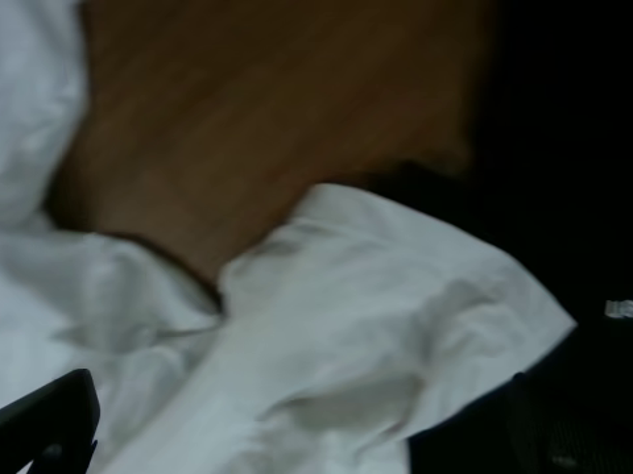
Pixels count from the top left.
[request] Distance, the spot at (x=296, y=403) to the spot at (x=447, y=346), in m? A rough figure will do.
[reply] 0.10 m.
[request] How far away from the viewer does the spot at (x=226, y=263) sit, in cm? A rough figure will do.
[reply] 24 cm.
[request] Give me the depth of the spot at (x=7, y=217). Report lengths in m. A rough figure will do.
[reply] 0.25 m.
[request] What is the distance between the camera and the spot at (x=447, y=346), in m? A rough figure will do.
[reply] 0.24 m.
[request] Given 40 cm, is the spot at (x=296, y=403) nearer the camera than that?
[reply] Yes.
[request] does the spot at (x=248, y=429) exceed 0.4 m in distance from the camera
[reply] No.
